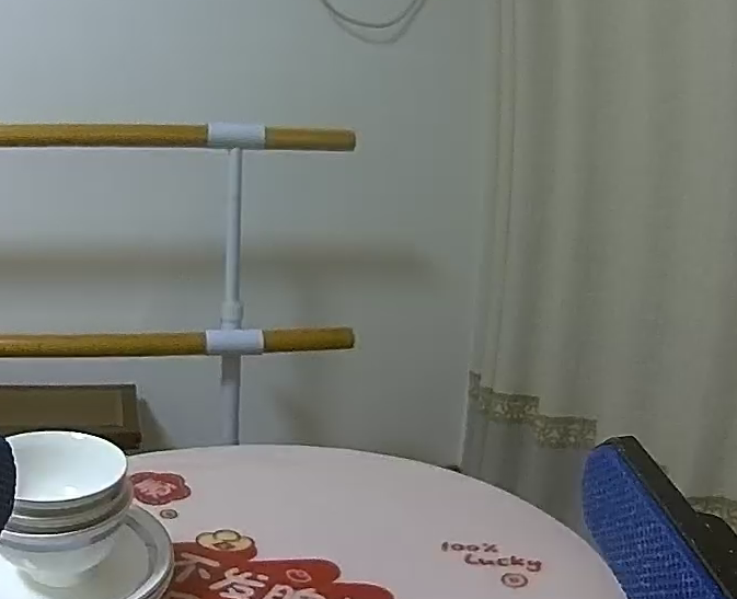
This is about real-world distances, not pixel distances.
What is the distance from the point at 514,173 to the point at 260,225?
672mm

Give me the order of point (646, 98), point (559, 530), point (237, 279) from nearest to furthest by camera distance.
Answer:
point (559, 530) < point (646, 98) < point (237, 279)

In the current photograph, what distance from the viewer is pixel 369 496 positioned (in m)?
0.66

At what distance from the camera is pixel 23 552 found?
1.325ft

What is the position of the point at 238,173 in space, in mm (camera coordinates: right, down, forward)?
(-282, -272, 1440)

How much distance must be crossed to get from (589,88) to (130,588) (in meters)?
1.32

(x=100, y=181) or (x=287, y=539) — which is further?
(x=100, y=181)

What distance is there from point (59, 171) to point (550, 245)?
121.2 centimetres

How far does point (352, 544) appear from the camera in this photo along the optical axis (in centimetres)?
57.2

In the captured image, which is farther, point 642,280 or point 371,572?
point 642,280

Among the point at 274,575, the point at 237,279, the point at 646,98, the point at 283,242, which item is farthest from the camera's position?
the point at 283,242

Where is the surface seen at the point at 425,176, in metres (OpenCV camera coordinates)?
(0.165, -0.347, 1.918)

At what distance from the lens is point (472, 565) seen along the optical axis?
0.54 metres

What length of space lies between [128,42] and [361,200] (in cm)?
76.2

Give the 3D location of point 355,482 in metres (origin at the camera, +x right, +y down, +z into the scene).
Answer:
(-0.011, 0.191, 0.691)

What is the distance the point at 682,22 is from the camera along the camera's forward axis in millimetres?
1131

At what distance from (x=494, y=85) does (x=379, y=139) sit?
1.158 ft

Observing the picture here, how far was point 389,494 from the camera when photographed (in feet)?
2.20

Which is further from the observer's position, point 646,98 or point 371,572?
point 646,98

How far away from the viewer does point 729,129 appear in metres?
1.02

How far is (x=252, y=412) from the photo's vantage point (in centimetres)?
186.9

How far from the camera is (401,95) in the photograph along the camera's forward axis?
1.85 m

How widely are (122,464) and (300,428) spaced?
4.898ft
